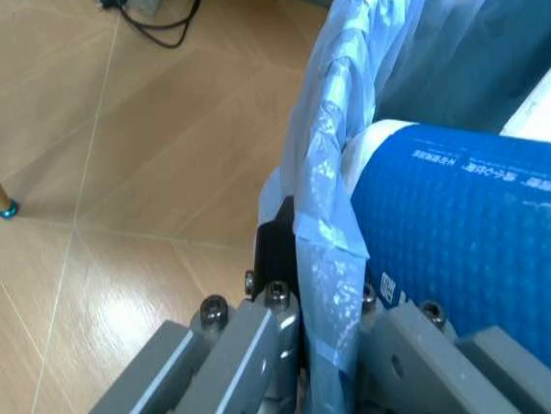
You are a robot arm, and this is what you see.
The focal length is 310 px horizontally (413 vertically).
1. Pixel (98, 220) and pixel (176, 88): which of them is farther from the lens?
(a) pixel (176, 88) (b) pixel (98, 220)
a
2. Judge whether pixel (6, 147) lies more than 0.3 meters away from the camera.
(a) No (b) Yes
b
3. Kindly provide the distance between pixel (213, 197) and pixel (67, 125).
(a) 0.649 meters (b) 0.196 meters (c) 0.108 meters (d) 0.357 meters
d
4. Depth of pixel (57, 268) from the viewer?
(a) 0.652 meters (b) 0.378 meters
a
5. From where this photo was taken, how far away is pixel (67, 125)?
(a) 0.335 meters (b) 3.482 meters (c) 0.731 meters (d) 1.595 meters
c
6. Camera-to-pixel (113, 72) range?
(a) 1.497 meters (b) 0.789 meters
b
